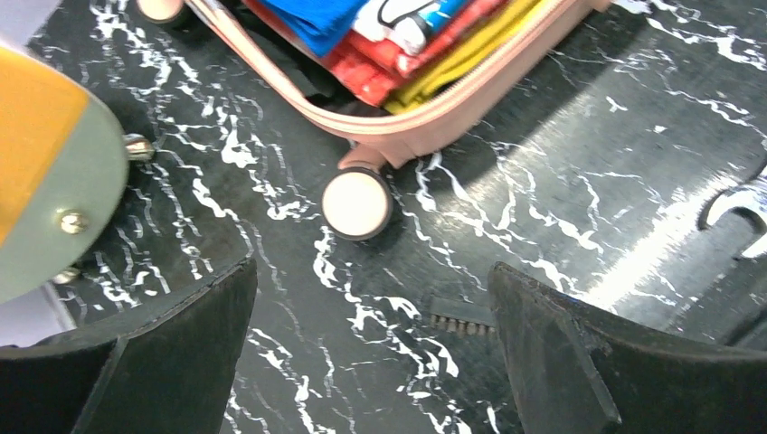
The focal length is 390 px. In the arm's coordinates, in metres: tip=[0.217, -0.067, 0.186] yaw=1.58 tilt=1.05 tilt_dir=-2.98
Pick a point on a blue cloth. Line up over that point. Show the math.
Blue cloth: at (317, 18)
Where the gripper would land: (428, 273)
Offset right in the image ≈ -0.052 m
Offset up in the image ≈ 0.155 m
Image right, in the arm's axes = (cos(yaw), sin(yaw)) = (cos(1.58), sin(1.58)) = (-0.009, 1.000)
Image up, in the arm's axes = (-sin(yaw), cos(yaw)) = (-1.000, -0.009)
Move = offset right * image right + offset up * image up = -0.052 * (-0.009, 1.000) + 0.155 * (-1.000, -0.009) = (-0.155, -0.053) m
Target = tip + move = (0.217, -0.067) + (-0.155, -0.053) = (0.062, -0.120) m
Length of the move = sqrt((-0.155)^2 + (-0.053)^2) = 0.164 m
Lined up before moving (within 0.02 m)? 0.164 >= 0.02, so no
